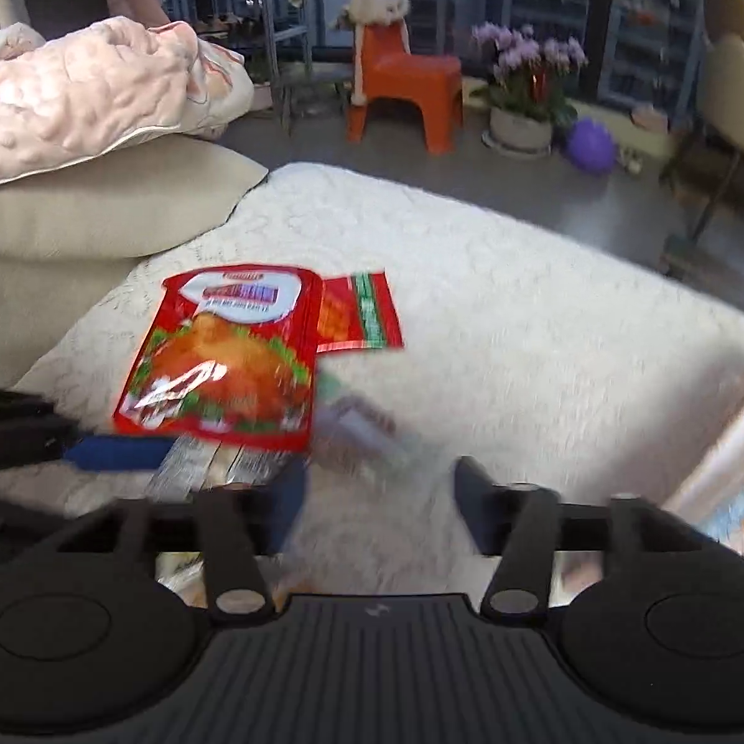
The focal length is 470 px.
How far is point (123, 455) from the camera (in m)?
0.189
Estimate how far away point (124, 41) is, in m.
0.240
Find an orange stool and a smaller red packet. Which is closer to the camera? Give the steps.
Orange stool: pixel (428, 82), depth ≈ 142.9 cm
Smaller red packet: pixel (356, 318), depth ≈ 26.0 cm
Comparison: 26.0 < 142.9
Closer to the camera: smaller red packet
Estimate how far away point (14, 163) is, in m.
0.189
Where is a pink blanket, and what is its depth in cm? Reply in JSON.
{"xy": [114, 82], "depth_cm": 21.1}
